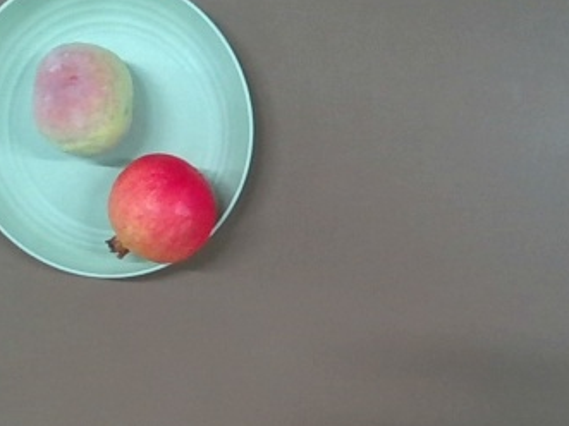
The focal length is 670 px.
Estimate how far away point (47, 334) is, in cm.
55.8
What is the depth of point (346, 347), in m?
0.552
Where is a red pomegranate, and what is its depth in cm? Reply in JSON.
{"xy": [160, 198], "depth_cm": 46.1}
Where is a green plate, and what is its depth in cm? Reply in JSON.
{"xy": [45, 194], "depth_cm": 53.1}
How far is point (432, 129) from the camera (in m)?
0.517
